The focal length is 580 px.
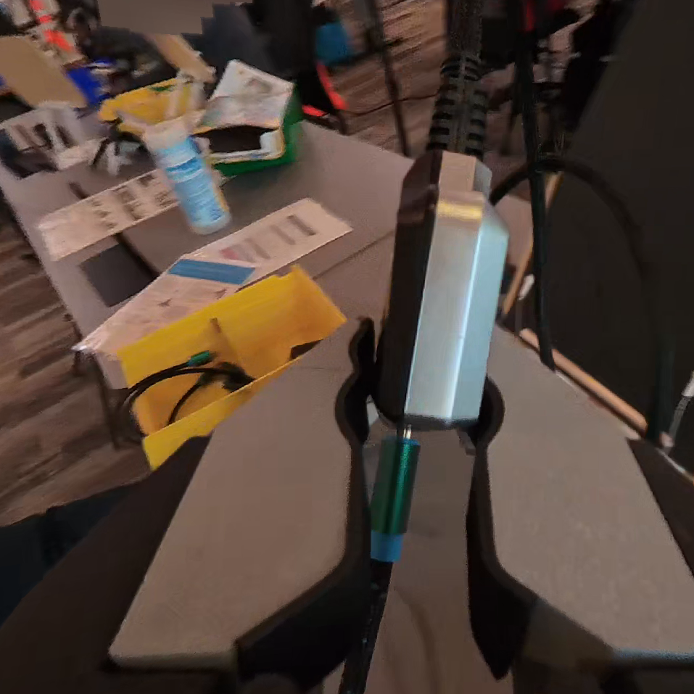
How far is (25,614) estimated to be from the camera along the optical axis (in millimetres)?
71

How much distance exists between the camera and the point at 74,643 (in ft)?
0.22

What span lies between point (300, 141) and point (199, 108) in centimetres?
46.1

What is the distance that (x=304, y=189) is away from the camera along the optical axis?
135.0 centimetres

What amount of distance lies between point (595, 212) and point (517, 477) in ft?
1.83

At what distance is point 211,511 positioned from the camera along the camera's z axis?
0.08m

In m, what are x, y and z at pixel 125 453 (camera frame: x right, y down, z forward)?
(-0.717, 0.363, 2.045)

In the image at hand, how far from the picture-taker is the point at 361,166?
136.0 cm

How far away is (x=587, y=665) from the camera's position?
59mm

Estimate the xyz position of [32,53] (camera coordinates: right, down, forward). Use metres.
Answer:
(-0.881, -0.839, 1.869)

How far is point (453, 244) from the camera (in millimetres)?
96

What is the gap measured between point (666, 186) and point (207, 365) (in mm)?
657

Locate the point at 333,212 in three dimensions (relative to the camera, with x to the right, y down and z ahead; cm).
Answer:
(-1.6, -27.3, 123.0)

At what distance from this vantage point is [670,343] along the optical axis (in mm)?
493

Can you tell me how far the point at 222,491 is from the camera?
86mm
